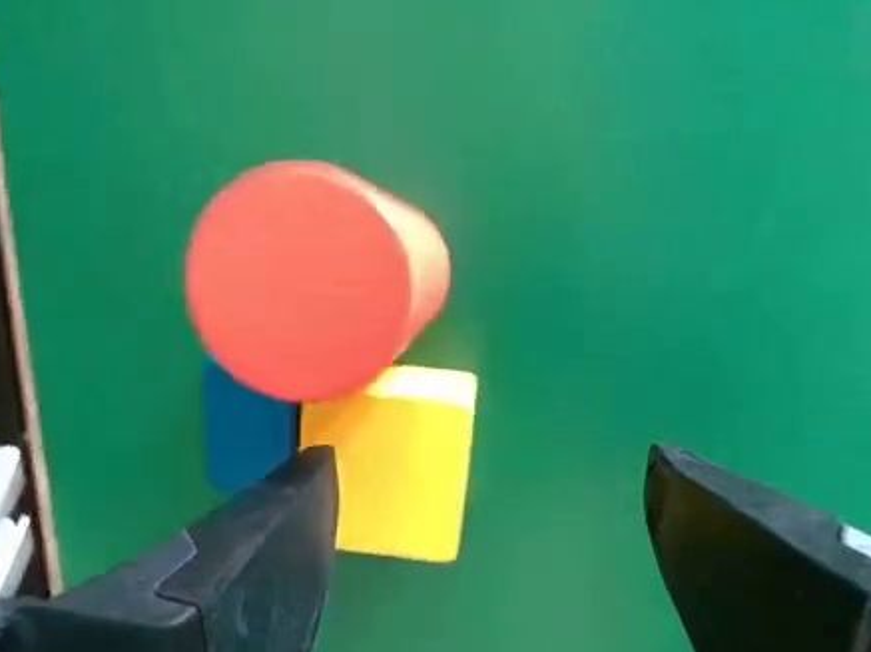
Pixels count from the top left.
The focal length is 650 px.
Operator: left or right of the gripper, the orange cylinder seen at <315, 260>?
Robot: Left.
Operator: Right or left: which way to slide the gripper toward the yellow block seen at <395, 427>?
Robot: Left.
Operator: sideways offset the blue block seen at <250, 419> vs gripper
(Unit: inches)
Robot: 2.0 inches left.
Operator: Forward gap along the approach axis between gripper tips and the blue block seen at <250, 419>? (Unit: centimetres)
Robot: 3.1 centimetres.
